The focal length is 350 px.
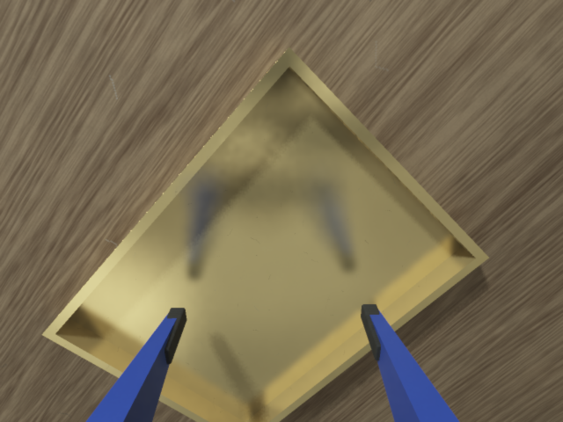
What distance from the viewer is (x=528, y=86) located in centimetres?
13.7

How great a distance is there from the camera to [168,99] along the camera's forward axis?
0.133 metres

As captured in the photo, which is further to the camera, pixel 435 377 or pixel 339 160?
pixel 435 377

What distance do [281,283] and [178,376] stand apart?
0.078m

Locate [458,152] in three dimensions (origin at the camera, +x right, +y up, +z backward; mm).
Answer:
(75, 25, -146)

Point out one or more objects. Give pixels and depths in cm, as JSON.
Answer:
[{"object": "tray", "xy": [270, 258], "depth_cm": 15.8}]

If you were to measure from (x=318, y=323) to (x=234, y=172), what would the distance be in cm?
8.7

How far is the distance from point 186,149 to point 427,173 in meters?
0.102

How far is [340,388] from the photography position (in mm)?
194

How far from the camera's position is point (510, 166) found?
0.489 ft

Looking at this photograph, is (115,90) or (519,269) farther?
(519,269)

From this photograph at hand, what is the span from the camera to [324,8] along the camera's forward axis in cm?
12.3

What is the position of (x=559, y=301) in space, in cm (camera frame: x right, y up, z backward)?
(14.3, -4.6, -17.8)

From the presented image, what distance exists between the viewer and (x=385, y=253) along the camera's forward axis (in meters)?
0.159

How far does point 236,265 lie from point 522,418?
20.3 centimetres

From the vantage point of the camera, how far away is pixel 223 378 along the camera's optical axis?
0.604ft

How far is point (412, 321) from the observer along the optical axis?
179mm

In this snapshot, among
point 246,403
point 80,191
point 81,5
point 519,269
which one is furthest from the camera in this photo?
point 246,403
